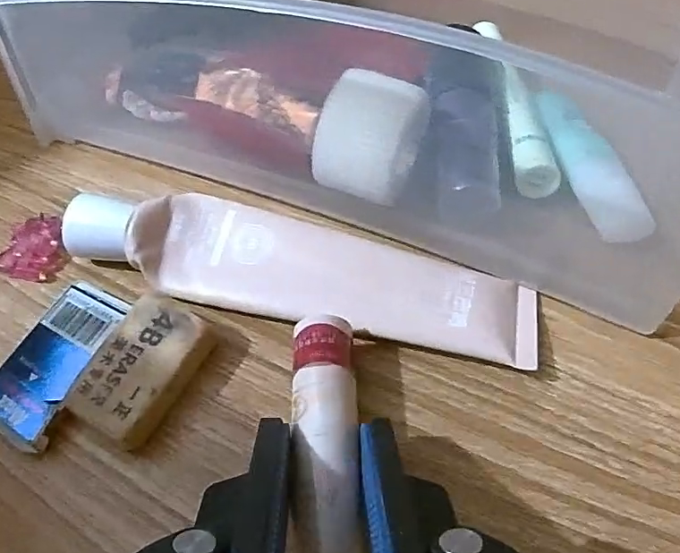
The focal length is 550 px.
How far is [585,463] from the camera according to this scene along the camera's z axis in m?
0.12

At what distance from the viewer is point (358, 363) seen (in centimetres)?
14.5

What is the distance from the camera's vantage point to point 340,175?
6.32 inches

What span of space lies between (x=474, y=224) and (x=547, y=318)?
1.38 inches

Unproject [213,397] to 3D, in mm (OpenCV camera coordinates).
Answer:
(-33, 32, 139)

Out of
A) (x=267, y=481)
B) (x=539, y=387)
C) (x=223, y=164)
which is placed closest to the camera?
(x=267, y=481)

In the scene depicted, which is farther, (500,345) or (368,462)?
(500,345)

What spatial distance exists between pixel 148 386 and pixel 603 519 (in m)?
0.12

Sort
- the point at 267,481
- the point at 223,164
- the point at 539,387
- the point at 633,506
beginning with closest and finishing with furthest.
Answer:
the point at 267,481, the point at 633,506, the point at 539,387, the point at 223,164

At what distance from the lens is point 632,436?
0.13 metres

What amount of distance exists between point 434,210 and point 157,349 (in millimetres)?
84

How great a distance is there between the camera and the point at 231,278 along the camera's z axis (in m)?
0.15

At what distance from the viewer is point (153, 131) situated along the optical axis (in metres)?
0.19

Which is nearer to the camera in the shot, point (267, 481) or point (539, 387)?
point (267, 481)

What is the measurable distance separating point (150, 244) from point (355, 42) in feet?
0.27

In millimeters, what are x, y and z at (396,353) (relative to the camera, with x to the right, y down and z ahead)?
(15, 21, 146)

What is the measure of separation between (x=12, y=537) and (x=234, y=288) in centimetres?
9.1

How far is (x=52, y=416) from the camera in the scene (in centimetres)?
12.9

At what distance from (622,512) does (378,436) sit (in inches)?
2.66

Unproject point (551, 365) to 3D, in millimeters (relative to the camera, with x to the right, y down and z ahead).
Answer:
(58, 24, 142)

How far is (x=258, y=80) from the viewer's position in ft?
0.47

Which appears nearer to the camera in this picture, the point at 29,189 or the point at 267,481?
the point at 267,481

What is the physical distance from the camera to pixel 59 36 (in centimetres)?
16.1
